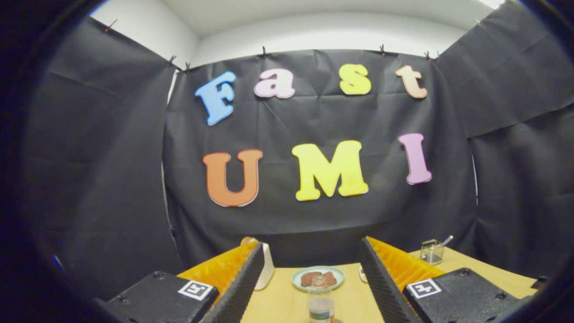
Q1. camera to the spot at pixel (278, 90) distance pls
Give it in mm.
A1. approximately 1030 mm

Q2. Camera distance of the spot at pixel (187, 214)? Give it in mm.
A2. approximately 902 mm

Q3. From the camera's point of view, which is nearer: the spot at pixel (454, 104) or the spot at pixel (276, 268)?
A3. the spot at pixel (276, 268)

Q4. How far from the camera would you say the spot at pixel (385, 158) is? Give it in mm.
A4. approximately 882 mm

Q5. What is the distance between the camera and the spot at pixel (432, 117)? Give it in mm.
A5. approximately 893 mm

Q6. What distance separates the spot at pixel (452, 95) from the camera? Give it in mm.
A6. approximately 907 mm

